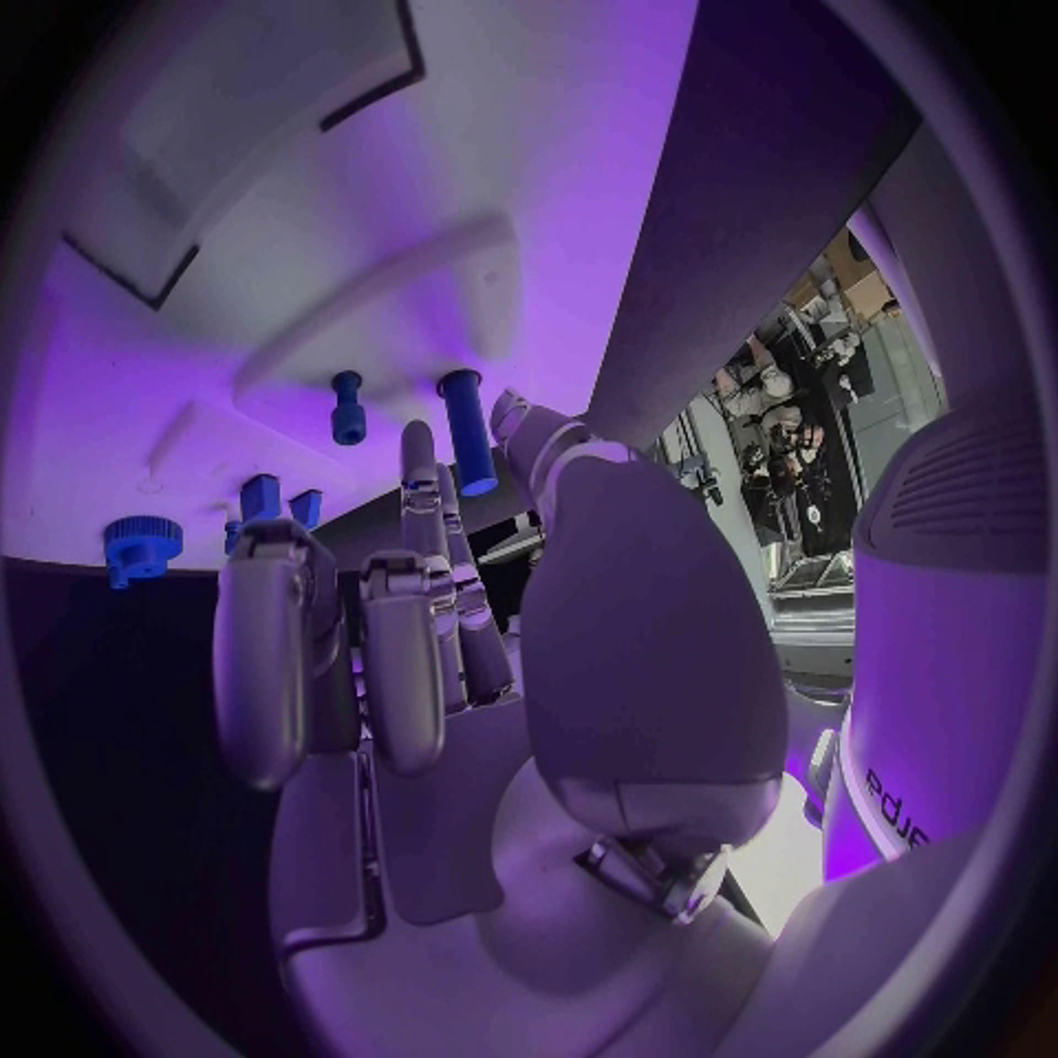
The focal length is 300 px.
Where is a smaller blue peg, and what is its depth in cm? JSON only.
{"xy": [351, 406], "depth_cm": 9.1}
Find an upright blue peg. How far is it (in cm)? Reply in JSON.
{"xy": [466, 430], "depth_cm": 11.5}
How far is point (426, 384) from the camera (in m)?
0.119
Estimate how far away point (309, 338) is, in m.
0.071
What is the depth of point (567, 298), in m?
0.107
